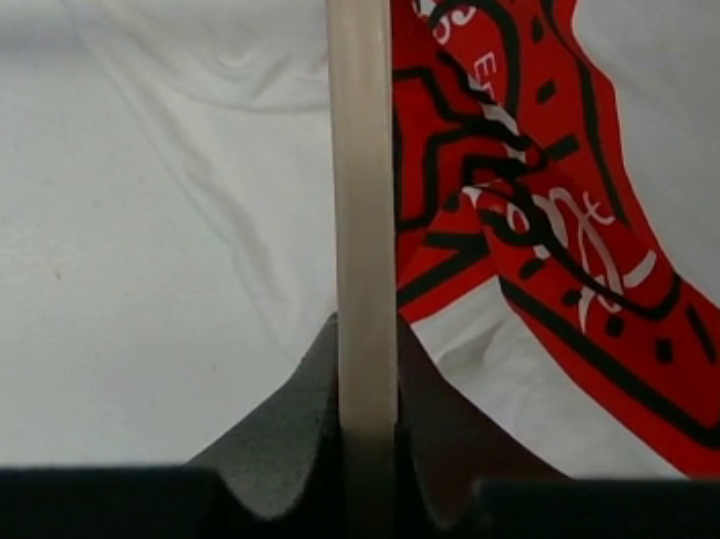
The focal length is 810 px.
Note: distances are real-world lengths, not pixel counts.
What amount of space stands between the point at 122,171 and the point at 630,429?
28.0 cm

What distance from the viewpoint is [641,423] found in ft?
0.849

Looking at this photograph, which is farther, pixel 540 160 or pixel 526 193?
pixel 540 160

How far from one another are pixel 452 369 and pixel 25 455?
8.61 inches

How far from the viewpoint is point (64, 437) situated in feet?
1.355

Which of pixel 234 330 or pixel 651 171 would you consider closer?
pixel 651 171

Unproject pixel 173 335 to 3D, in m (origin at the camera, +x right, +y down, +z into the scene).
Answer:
(-0.094, 0.033, 0.413)

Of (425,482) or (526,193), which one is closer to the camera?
(425,482)

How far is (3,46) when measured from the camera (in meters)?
0.420

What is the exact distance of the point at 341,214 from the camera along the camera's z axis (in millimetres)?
97

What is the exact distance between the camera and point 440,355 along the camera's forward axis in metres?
0.377

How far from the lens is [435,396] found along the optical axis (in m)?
0.106

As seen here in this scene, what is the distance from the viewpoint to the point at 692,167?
0.202m

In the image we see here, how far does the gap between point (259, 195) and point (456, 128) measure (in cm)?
10.3

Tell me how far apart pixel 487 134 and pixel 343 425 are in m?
0.309

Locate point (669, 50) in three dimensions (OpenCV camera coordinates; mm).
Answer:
(78, -55, 199)

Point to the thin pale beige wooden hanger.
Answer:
(357, 78)

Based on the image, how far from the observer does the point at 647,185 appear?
0.226 meters
